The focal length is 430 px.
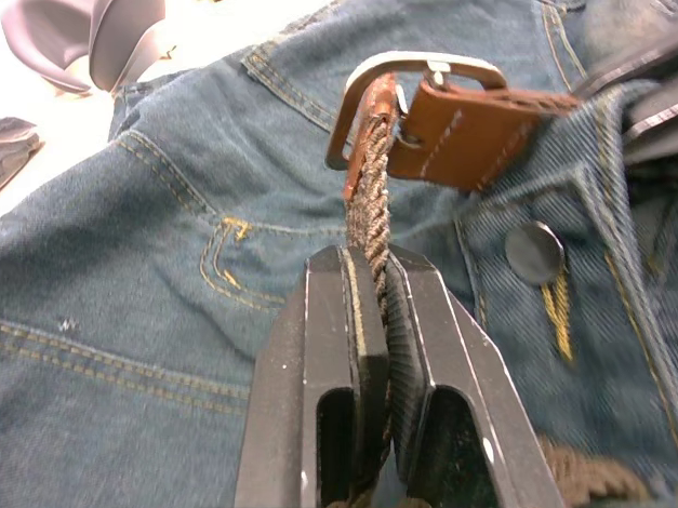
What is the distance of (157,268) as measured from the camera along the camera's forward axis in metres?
0.183

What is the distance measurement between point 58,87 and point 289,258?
1.296ft

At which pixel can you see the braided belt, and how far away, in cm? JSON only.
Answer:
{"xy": [371, 208], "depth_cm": 8.7}

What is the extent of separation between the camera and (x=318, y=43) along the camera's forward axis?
256 millimetres

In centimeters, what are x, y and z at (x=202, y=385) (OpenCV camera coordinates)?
(-4.8, 4.6, 14.8)

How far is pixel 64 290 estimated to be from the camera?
0.173 m

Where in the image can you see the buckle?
(425, 76)

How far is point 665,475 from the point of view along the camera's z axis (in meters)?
0.089

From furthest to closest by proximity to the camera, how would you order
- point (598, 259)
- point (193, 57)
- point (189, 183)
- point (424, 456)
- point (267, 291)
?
point (193, 57) → point (189, 183) → point (267, 291) → point (598, 259) → point (424, 456)

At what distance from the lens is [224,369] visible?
0.491ft

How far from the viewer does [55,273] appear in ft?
0.566

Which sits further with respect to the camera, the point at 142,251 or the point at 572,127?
the point at 142,251

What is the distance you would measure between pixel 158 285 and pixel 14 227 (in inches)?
2.31

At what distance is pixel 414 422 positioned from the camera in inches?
2.38

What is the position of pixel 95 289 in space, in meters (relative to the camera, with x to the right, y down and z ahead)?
(-0.101, 0.015, 0.175)

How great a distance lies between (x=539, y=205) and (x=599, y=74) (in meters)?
0.045

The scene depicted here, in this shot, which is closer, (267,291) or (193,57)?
(267,291)

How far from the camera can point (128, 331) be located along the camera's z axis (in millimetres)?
167

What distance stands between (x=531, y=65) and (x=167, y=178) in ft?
0.634
